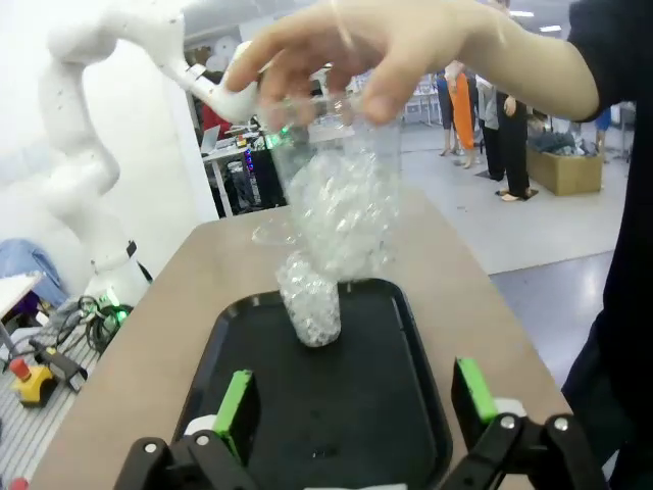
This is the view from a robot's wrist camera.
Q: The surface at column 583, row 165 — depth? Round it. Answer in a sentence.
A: The distance between the camera and the surface at column 583, row 165 comes out to 2.7 m.
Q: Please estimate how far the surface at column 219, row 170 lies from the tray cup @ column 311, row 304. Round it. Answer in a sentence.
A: The straight-line distance between the surface at column 219, row 170 and the tray cup @ column 311, row 304 is 2.9 m.
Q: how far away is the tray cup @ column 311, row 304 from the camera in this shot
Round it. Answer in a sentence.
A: By my estimate, the tray cup @ column 311, row 304 is 0.4 m from the camera.
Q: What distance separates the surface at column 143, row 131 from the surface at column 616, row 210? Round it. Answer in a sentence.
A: The direct distance between the surface at column 143, row 131 and the surface at column 616, row 210 works out to 3.4 m.
